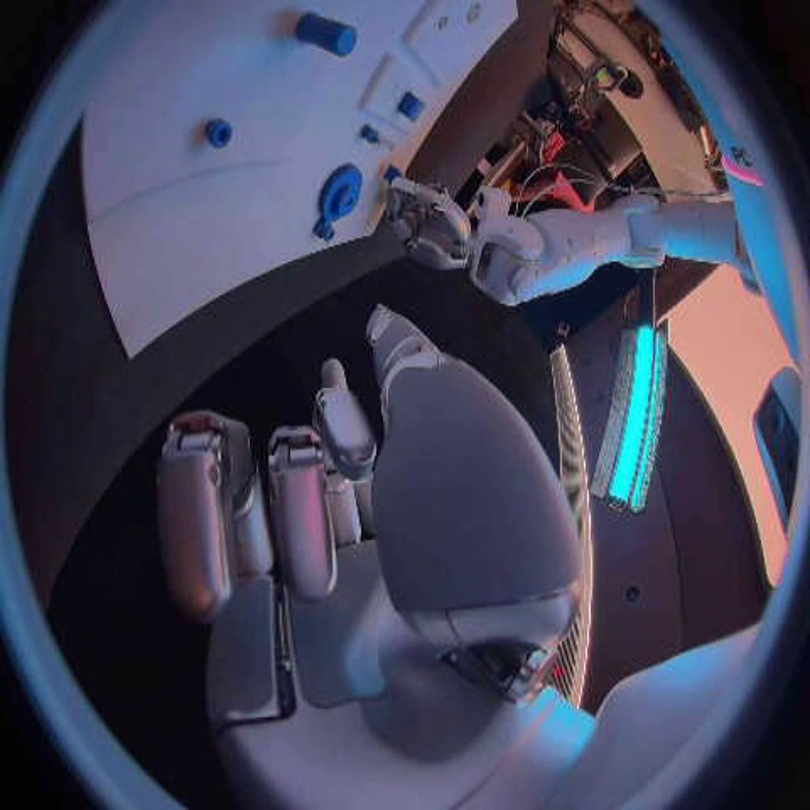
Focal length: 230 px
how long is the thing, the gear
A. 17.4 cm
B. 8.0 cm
B
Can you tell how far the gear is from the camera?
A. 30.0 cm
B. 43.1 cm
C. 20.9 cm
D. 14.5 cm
C
